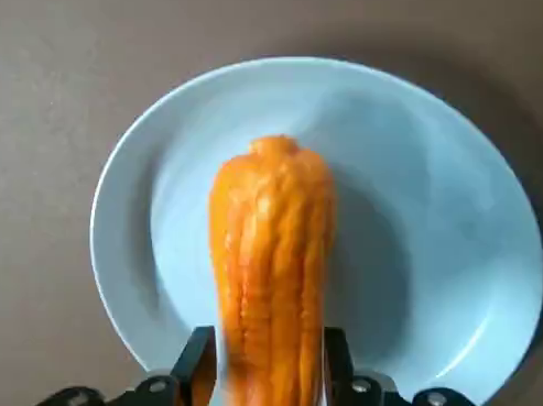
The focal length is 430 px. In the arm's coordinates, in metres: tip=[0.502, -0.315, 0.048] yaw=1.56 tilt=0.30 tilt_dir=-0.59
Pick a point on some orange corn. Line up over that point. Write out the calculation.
Orange corn: at (272, 197)
Where the gripper would land: (271, 345)
Offset right in the image ≈ 0.003 m
Offset up in the image ≈ 0.059 m
Image right, in the arm's axes = (cos(yaw), sin(yaw)) = (cos(1.56), sin(1.56)) = (0.011, 1.000)
Image up, in the arm's axes = (-sin(yaw), cos(yaw)) = (-1.000, 0.011)
Move = offset right × image right + offset up × image up = 0.003 × (0.011, 1.000) + 0.059 × (-1.000, 0.011) = (-0.059, 0.004) m
Goal = tip + move = (0.502, -0.315) + (-0.059, 0.004) = (0.443, -0.311) m
Distance to move = √((-0.059)² + 0.004²) = 0.059 m
Lined up before the move (within 0.02 m)? 0.059 ≥ 0.02, so no
